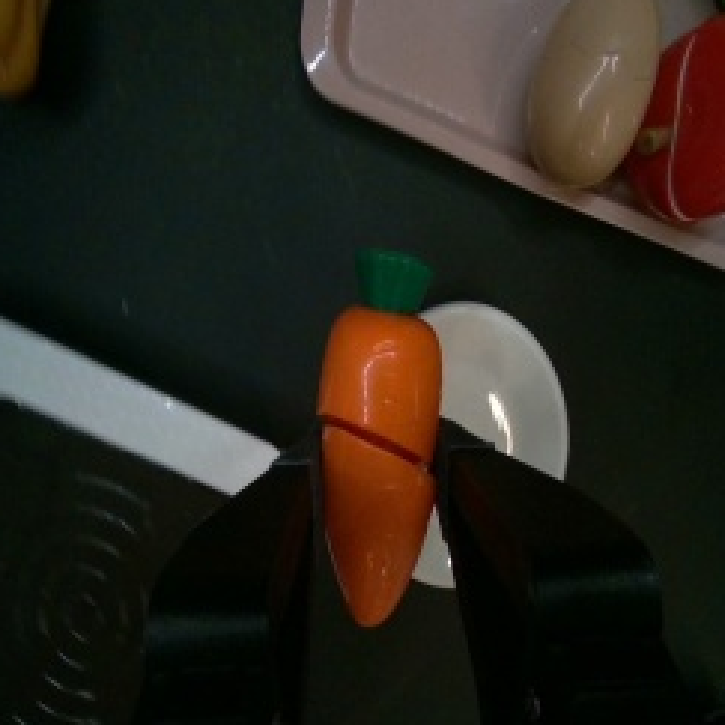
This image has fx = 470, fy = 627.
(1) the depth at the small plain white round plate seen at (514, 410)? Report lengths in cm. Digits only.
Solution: 22.4
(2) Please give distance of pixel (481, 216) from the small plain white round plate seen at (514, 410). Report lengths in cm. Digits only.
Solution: 7.0
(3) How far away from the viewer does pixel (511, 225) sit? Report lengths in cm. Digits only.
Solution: 21.4
